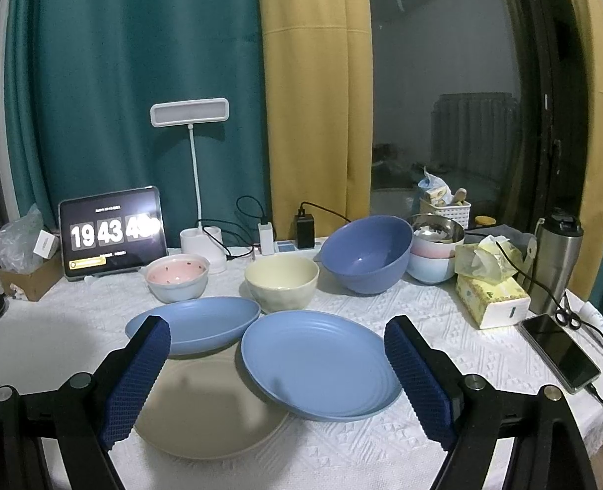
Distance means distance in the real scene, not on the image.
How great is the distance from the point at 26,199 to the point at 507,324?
1030 mm

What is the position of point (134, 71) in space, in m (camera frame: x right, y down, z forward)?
(-0.373, -0.394, 0.534)

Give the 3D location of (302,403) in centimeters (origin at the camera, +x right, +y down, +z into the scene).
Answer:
(0.3, 15.7, 27.5)

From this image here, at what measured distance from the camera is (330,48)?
51.0 centimetres

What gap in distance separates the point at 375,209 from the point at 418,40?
2.016ft

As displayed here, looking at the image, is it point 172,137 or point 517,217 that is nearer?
point 172,137

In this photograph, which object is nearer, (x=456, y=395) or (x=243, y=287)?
(x=456, y=395)

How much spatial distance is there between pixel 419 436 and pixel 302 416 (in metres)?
0.129

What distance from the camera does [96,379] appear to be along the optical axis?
0.218 feet

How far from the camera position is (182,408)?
0.965 feet

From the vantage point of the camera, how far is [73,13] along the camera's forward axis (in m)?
0.400

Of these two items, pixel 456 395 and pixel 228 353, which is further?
pixel 228 353

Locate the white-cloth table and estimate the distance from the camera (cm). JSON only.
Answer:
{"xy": [330, 455], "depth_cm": 24.8}

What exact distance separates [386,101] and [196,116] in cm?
61.1

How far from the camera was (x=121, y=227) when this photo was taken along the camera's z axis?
58.6cm

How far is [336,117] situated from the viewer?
58.5 centimetres

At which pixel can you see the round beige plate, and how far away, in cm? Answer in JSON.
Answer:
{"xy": [207, 410], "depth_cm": 29.7}

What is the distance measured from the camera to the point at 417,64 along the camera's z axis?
848 millimetres

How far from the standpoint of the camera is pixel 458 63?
35.19 inches
